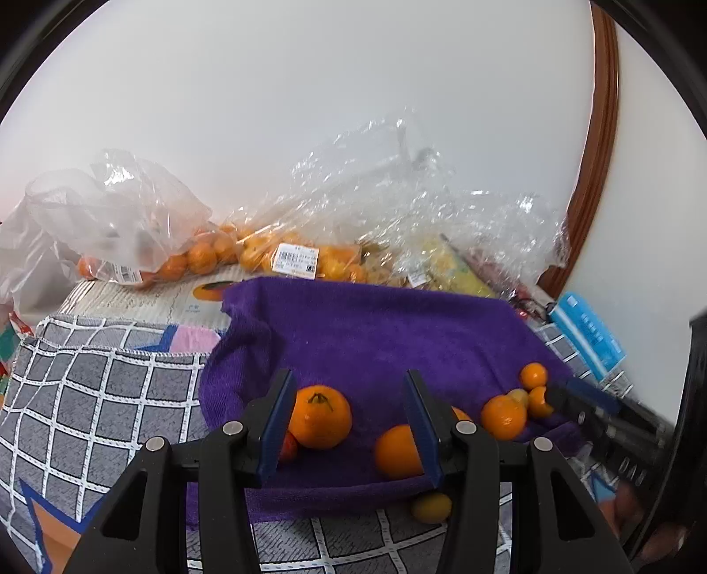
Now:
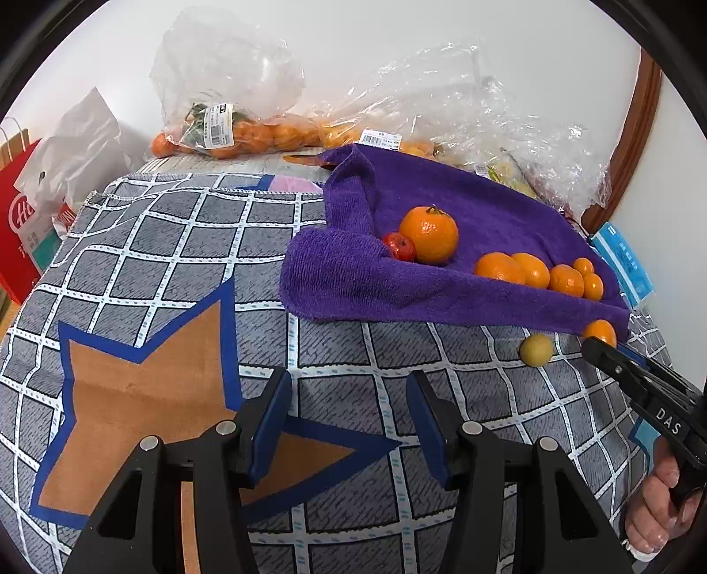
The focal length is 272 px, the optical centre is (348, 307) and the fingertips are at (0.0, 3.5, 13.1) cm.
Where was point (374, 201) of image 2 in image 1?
[269, 363]
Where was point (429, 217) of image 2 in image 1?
[312, 409]
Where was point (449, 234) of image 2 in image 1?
[339, 421]
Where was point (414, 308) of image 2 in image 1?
[294, 510]
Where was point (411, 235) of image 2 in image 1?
[294, 431]
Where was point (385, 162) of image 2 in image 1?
[292, 297]
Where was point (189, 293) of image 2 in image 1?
[104, 478]
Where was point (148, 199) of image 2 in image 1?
[67, 355]
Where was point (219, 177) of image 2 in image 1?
[126, 332]
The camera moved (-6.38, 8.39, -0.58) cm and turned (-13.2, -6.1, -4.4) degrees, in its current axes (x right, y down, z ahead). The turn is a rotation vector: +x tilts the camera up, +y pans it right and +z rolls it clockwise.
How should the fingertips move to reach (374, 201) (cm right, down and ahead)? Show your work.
Match in image 1: (269, 363)
Lens distortion: too large to triangulate
Depth by eye ≈ 22.2 cm
Right of the camera ≈ 2.2 cm
Down from the camera ≈ -9.2 cm
Offset = (right, down, depth) - fingertips = (2.2, -9.2, 22.2) - (0.0, 3.5, 13.1) = (2.2, -12.7, 9.1) cm
If I closed now, would that point be between the fingertips? no
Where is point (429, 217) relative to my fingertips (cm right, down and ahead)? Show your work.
Match in image 1: (312, 409)
Lens distortion: too large to triangulate
Depth by eye ≈ 17.2 cm
Right of the camera ≈ 5.5 cm
Down from the camera ≈ -6.1 cm
Offset = (right, down, depth) - fingertips = (5.5, -6.1, 17.2) - (0.0, 3.5, 13.1) = (5.5, -9.6, 4.1) cm
If I closed now, would that point be between the fingertips? no
